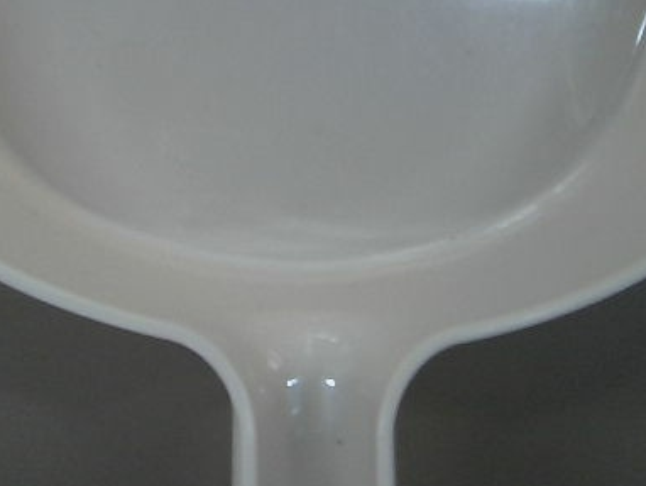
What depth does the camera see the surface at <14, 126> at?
I'd say 7.5 inches.

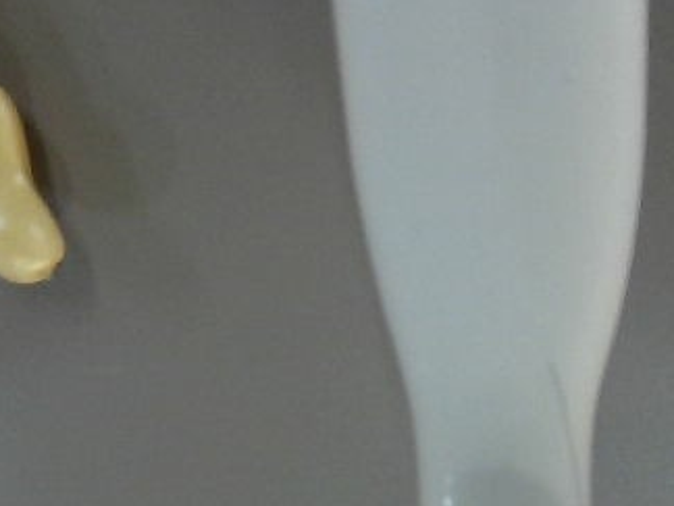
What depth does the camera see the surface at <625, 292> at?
I'd say 8.8 inches.

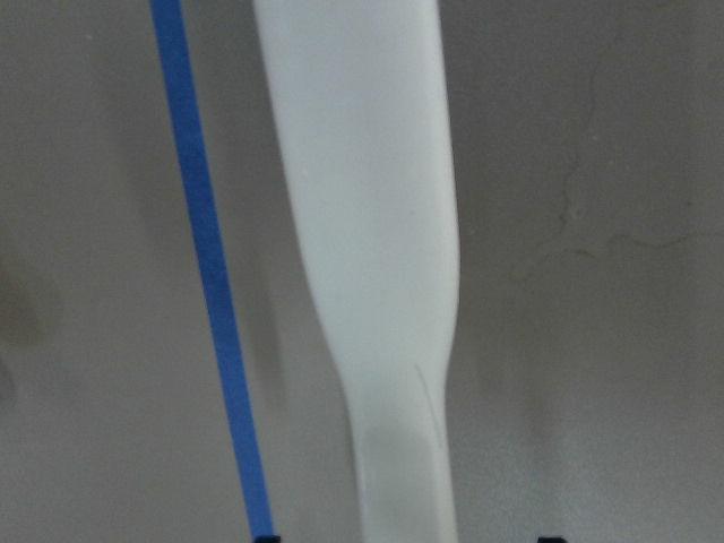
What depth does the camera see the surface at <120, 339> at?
I'd say 7.8 inches.

